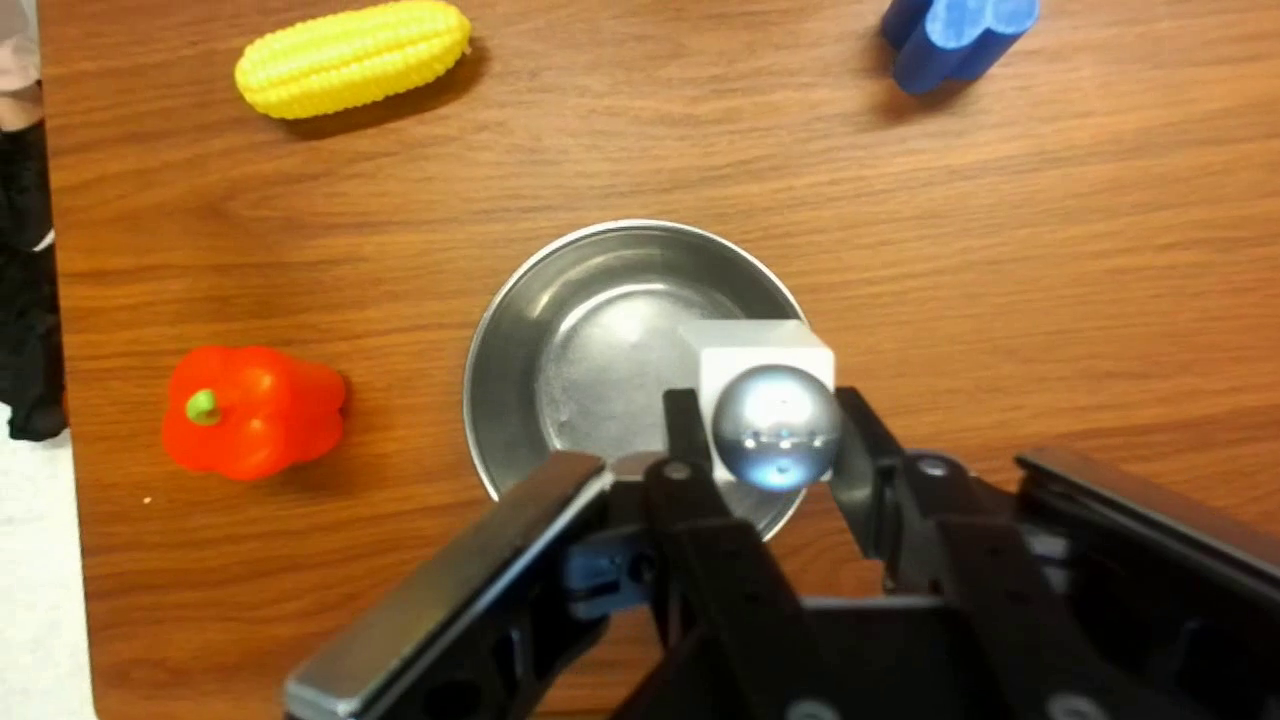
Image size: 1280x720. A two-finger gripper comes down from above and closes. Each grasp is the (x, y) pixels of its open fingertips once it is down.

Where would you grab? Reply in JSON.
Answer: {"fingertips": [[221, 321], [272, 500]]}

